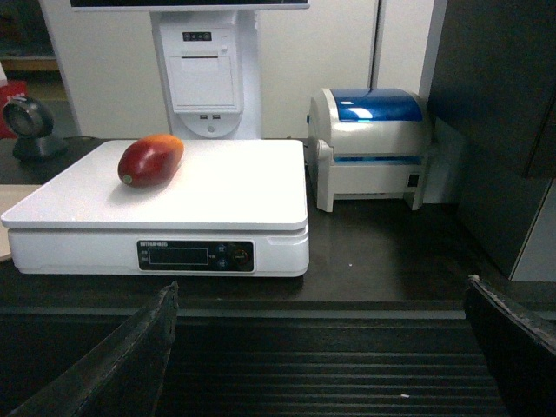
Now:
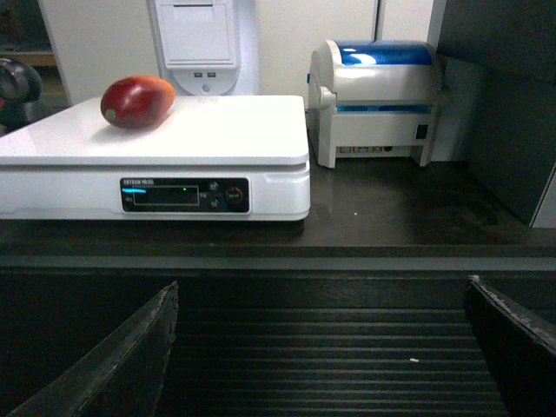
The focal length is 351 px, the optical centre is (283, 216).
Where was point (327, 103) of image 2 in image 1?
[325, 156]
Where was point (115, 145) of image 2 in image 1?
[132, 206]
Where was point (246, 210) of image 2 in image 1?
[250, 269]
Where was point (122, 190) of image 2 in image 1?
[139, 251]
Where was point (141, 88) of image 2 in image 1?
[154, 151]
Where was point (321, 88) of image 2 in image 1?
[320, 141]
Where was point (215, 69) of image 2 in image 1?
[220, 113]
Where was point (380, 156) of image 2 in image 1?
[375, 198]
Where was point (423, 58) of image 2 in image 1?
[414, 114]
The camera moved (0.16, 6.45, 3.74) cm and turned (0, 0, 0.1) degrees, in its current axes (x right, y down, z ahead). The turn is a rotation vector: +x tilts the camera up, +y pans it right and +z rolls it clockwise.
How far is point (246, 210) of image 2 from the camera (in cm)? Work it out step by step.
Match in image 1: (250, 269)
Lens distortion: small
Corrected for the turn = (250, 269) rotated by (0, 0, -0.1) degrees = (250, 269)
Disparity in y = 269 - 210 = 59 px
Pixels from centre = 269 - 216 = 53 px
Depth = (focal length * move down - pixels from centre * move ahead) / disparity = (351 * 6.45 - 53 * 3.74) / 59 = (2263.95 - 198.22) / 59 = 2065.73 / 59 = 35.0 cm
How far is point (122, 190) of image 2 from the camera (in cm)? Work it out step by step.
Match in image 1: (139, 251)
Lens distortion: small
Corrected for the turn = (139, 251) rotated by (0, 0, -0.1) degrees = (139, 251)
Disparity in y = 251 - 190 = 61 px
Pixels from centre = 251 - 216 = 35 px
Depth = (focal length * move down - pixels from centre * move ahead) / disparity = (351 * 6.45 - 35 * 3.74) / 61 = (2263.95 - 130.9) / 61 = 2133.05 / 61 = 35.0 cm
